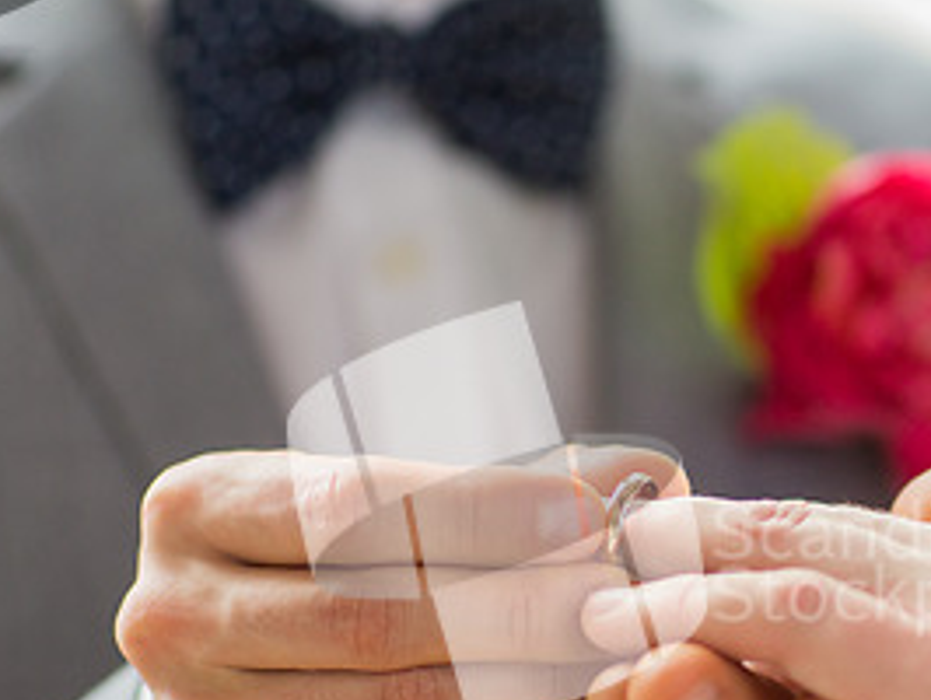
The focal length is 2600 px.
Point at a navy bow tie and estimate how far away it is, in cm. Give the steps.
Position in the image: (327, 57)
Opposite edges: (169, 75), (603, 75)
Apparent size = 603 - 169 = 434 px
Physical size ≈ 11.5 cm
Depth = focal length * physical size / apparent size = 2600 * 11.5 / 434 = 68.9 cm
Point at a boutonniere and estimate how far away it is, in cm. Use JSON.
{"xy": [897, 299], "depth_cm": 69.3}
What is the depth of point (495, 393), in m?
0.490
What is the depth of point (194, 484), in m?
0.490
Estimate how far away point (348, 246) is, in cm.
68.3
